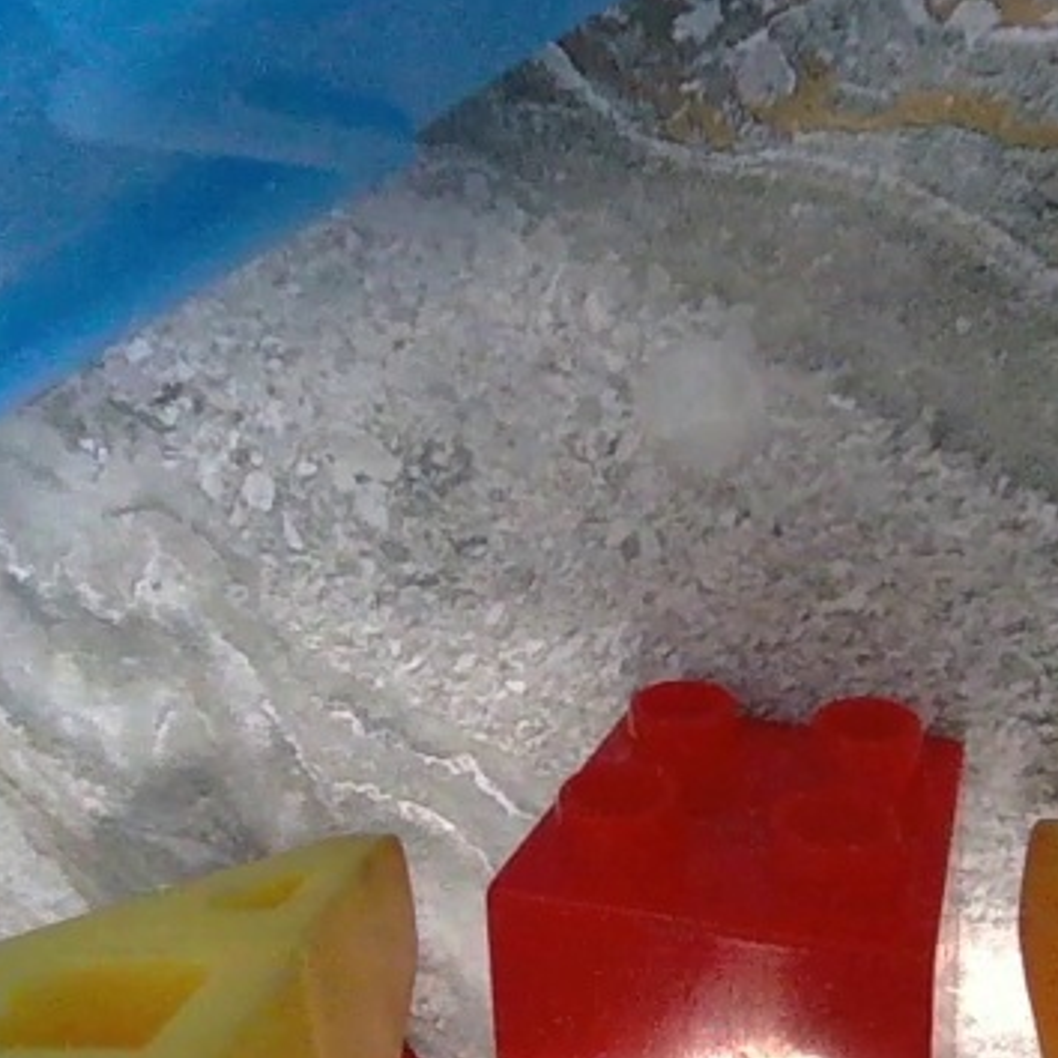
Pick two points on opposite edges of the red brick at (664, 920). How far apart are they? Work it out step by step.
Actual size ≈ 3.2 cm
Edge pixels: (488, 920), (939, 920)
Size in pixels = 939 − 488 = 451 px
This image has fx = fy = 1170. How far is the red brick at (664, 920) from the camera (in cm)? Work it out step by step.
Distance from the camera = focal length × actual size ÷ size in pixels = 1170 × 3.2 ÷ 451 = 8.3 cm
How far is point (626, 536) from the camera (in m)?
0.108
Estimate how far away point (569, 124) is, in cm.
10.1
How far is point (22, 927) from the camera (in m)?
0.141
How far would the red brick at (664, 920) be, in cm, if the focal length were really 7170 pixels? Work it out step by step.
Distance from the camera = focal length × actual size ÷ size in pixels = 7170 × 3.2 ÷ 451 = 50.9 cm
